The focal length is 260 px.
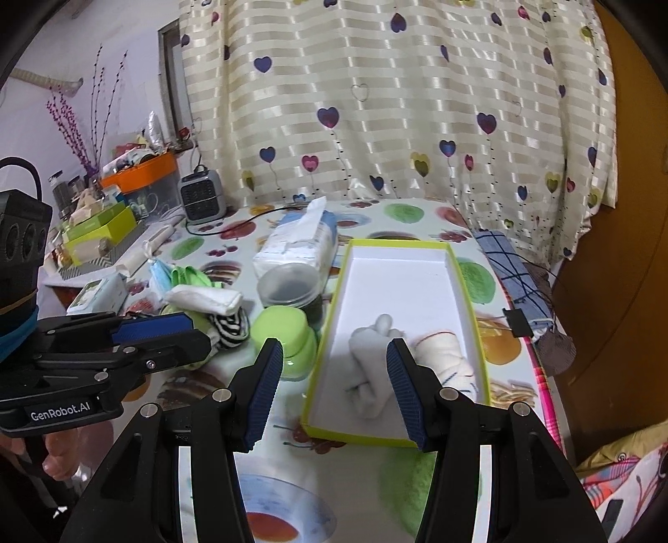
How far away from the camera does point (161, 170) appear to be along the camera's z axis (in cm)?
66.6

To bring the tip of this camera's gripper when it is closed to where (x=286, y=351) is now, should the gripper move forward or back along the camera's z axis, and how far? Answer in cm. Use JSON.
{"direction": "forward", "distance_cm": 7.9}

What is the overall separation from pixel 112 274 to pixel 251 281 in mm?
289

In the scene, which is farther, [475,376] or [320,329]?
[320,329]

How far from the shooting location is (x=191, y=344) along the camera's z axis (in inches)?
4.88

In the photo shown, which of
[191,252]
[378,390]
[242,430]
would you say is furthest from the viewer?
[191,252]

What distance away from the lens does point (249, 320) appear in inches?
12.31

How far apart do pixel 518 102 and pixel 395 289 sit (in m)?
0.70

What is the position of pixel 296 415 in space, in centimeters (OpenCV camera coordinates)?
(-3.3, 12.3, 21.0)

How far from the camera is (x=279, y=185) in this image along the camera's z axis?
2.287ft

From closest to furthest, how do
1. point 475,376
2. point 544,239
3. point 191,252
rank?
1. point 475,376
2. point 191,252
3. point 544,239

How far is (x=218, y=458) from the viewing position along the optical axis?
5.1cm

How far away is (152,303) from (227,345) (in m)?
0.17

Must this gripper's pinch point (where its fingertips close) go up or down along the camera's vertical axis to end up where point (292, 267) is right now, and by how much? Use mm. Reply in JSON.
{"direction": "up", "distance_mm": 51}

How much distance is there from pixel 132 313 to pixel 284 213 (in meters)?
0.41

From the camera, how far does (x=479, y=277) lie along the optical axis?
1.096ft

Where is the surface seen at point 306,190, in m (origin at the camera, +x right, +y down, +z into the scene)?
(-0.073, -0.257, 0.706)

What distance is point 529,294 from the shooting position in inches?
20.89

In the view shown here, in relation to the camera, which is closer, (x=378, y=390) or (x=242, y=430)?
(x=242, y=430)

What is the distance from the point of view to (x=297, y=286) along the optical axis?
264 millimetres

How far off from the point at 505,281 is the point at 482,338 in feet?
1.43

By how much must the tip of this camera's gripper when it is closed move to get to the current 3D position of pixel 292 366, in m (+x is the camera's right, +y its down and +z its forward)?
(-0.036, 0.040, 0.089)

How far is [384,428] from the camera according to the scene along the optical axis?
0.18 m

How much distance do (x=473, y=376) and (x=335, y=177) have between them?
66.1cm

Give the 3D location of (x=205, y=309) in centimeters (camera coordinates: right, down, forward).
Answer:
(-14.2, 3.3, 26.4)

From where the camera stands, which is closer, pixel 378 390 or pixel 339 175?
pixel 378 390

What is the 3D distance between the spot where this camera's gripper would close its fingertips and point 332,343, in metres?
0.14
